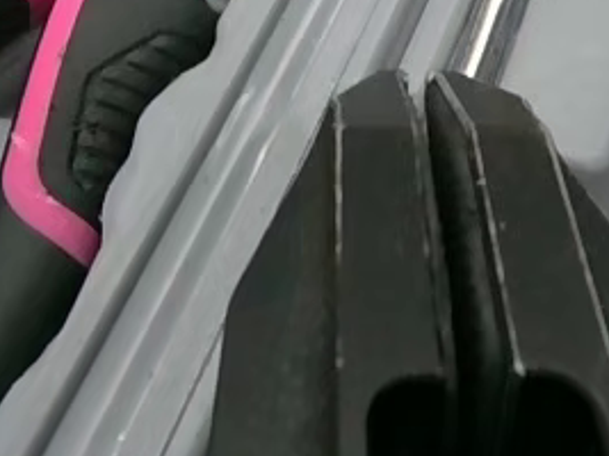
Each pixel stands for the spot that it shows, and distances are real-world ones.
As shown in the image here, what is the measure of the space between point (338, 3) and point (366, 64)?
0.037ft

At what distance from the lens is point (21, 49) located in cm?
12.2

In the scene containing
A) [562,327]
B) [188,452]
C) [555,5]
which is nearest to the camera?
[562,327]

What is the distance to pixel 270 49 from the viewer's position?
4.24 inches

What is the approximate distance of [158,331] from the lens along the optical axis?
92 mm

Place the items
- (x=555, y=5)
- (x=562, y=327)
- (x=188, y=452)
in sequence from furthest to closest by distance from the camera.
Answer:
1. (x=555, y=5)
2. (x=188, y=452)
3. (x=562, y=327)

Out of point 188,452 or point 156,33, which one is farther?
point 156,33

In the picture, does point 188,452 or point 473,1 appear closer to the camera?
point 188,452

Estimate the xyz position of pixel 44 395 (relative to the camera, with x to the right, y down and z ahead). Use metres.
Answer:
(-0.024, 0.016, 0.089)

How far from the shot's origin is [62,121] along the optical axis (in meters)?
0.10

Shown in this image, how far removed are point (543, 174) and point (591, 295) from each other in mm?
16

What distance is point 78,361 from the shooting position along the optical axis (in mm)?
90

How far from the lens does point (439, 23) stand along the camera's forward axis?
0.11 metres

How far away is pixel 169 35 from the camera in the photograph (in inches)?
4.34

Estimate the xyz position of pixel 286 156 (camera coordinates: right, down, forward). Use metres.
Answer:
(-0.002, -0.008, 0.100)

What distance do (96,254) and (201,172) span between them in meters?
0.01

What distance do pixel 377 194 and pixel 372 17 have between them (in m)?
0.04

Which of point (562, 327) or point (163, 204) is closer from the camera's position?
point (562, 327)

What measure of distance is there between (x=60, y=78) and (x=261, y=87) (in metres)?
0.02

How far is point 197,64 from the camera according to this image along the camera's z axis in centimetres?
10.8

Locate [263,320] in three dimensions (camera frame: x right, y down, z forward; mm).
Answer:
(-3, 7, 71)

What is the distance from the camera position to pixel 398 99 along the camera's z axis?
9.7 centimetres
